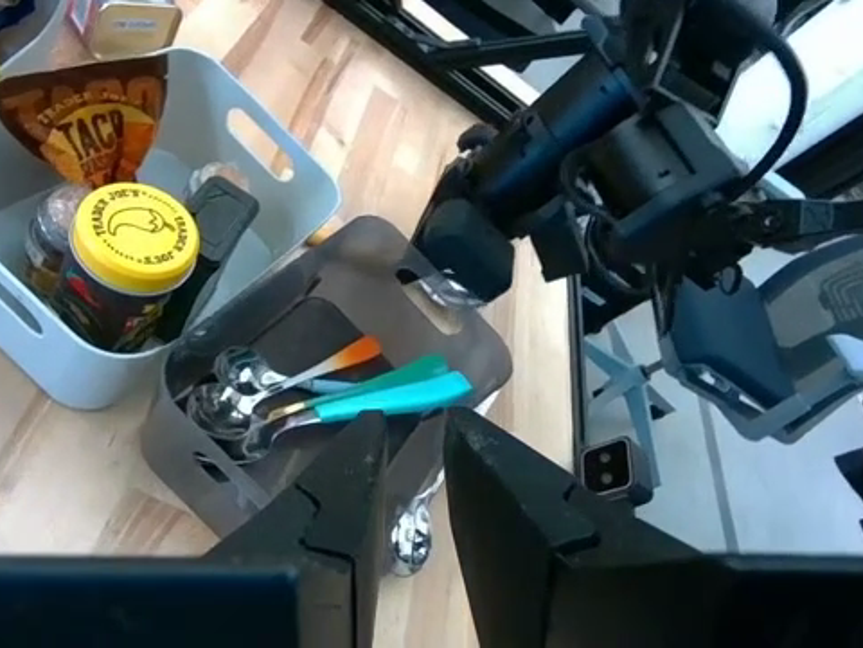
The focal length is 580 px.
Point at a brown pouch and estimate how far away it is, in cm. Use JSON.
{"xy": [85, 112], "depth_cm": 27.2}
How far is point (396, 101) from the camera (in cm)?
61.1
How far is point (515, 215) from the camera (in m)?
0.38
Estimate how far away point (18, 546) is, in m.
0.25
